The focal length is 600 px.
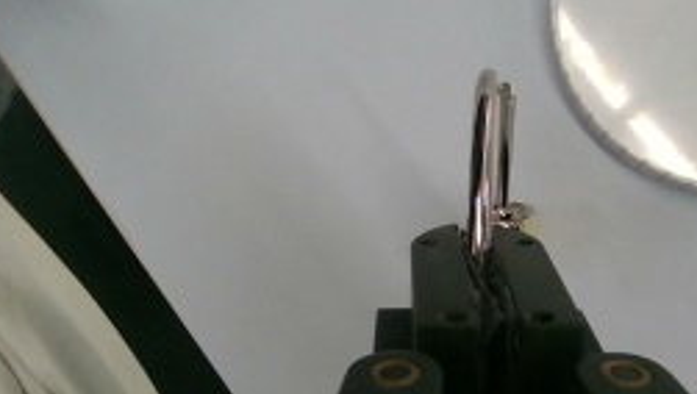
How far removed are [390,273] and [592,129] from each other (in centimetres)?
11.2

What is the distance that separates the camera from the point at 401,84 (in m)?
0.287

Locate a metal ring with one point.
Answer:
[487,159]

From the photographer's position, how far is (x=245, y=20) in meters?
0.317

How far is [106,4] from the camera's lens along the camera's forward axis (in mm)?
344

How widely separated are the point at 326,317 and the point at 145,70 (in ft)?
0.527

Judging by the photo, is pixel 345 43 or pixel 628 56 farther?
pixel 345 43

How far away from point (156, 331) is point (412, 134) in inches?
8.39

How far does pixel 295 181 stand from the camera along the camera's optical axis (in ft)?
0.988

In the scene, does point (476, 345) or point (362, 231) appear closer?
point (476, 345)

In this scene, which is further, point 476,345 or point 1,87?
point 1,87

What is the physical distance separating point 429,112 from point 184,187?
0.132m

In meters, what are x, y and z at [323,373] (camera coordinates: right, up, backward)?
(-0.011, -0.085, -0.289)

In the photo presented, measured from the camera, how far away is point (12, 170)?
0.432m

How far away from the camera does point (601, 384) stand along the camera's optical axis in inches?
2.59

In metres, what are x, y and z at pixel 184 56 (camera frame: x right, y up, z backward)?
(-0.082, 0.071, -0.327)

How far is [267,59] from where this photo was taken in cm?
31.1

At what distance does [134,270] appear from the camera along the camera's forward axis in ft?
1.297
